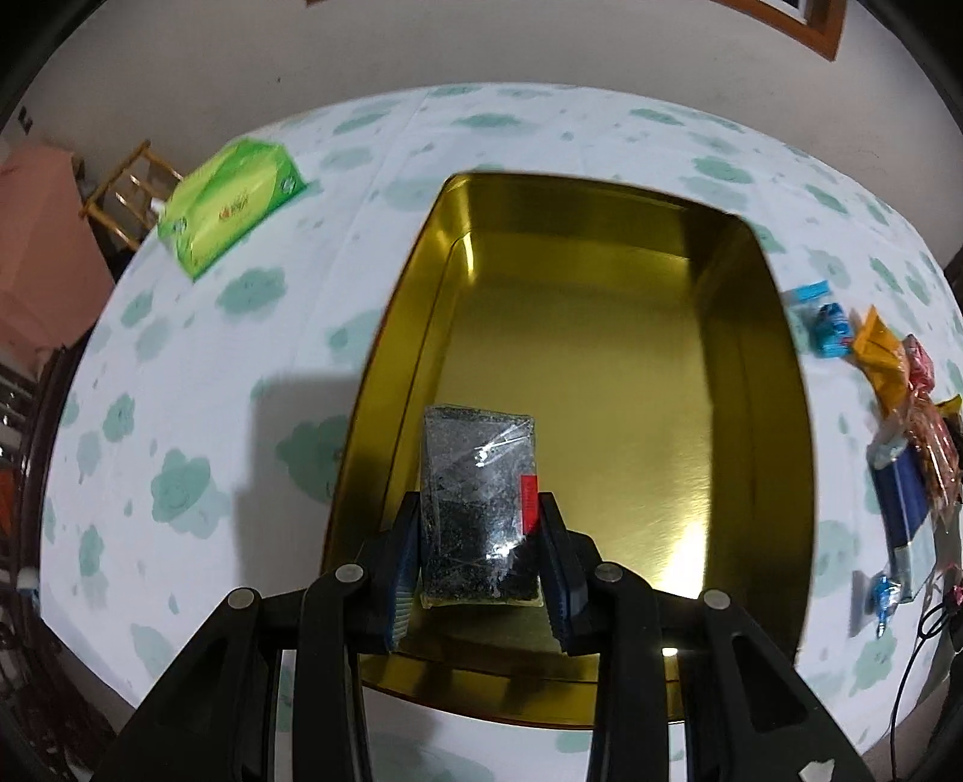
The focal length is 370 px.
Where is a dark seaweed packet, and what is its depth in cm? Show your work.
Position in the image: (476, 455)
Edges: (420, 506), (522, 504)
Span in the image = sqrt((522 - 420)^2 + (506 - 504)^2) = 102 px
Real span ≈ 3.0 cm
Distance = focal length * real span / span in the image = 370 * 3.0 / 102 = 10.9 cm
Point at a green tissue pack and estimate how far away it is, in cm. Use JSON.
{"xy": [248, 177], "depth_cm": 22.0}
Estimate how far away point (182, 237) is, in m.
0.21
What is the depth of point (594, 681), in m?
0.12
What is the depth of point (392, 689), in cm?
9.0
